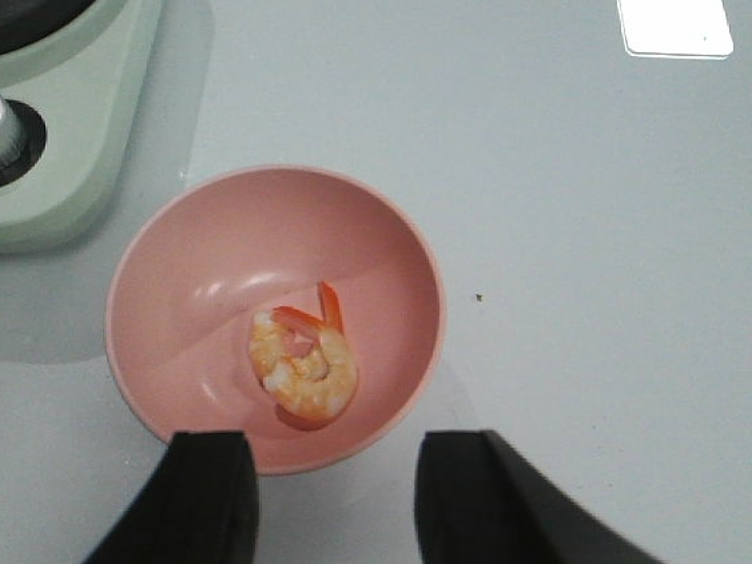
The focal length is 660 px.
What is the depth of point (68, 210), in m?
0.295
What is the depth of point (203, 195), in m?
0.290
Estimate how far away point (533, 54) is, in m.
0.398
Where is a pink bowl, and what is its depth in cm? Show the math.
Location: (164, 286)
Edge pixels: (121, 263), (432, 370)
Apparent span = sqrt((432 - 121)^2 + (370 - 263)^2) = 329 px
Physical span: about 13.4 cm
Distance from the camera = focal length * physical span / apparent span = 660 * 13.4 / 329 = 26.9 cm
